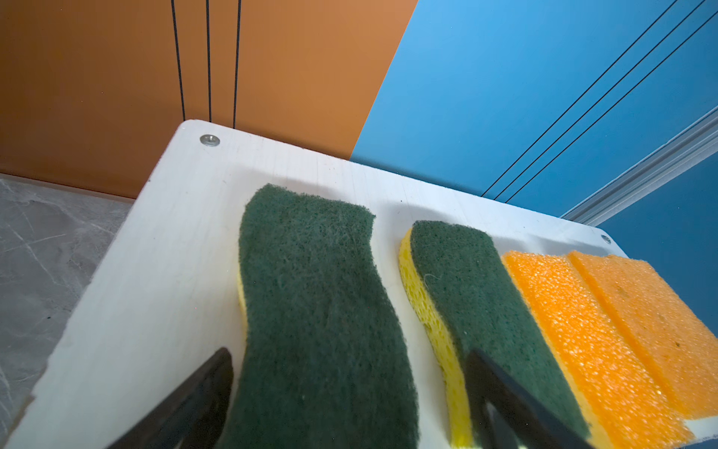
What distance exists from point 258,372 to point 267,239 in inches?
2.01

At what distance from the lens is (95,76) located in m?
0.348

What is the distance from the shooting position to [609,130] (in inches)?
18.40

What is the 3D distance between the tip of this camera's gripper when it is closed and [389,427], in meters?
0.023

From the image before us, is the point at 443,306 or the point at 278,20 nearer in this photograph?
the point at 443,306

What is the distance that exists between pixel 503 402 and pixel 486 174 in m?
0.533

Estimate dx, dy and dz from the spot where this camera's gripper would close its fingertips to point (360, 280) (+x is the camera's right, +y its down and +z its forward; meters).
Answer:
(0.006, -0.025, 0.024)

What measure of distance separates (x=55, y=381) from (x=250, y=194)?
10.5cm

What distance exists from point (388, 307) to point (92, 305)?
11.8 cm

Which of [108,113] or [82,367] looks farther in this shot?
[108,113]

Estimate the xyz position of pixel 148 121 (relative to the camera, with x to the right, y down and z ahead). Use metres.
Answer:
(-0.320, -0.146, 0.400)

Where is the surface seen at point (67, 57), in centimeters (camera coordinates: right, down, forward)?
(-37.1, -20.0, 33.0)

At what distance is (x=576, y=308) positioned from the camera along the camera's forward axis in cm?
17.7

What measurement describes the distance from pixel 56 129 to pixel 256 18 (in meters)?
0.374

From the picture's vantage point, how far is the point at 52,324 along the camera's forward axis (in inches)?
13.57

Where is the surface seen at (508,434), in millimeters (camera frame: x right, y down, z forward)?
(50, 63, 79)

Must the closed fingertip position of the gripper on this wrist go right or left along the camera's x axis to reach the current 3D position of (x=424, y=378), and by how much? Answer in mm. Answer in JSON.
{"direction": "right", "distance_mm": 39}

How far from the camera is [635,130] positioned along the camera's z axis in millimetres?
473

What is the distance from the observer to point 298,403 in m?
0.081

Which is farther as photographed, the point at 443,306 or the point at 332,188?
the point at 332,188

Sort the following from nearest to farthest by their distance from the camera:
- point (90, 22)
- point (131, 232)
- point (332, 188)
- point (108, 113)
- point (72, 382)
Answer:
point (72, 382)
point (131, 232)
point (332, 188)
point (90, 22)
point (108, 113)

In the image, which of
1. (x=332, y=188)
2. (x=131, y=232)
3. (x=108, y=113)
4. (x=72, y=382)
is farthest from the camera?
(x=108, y=113)

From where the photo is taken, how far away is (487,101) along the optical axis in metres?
0.412

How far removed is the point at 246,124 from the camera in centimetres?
41.5

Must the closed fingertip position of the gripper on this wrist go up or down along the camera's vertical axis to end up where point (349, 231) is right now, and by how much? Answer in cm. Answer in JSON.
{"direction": "up", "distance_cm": 4.5}

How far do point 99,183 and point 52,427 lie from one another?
0.572 metres

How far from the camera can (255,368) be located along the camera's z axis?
0.276ft
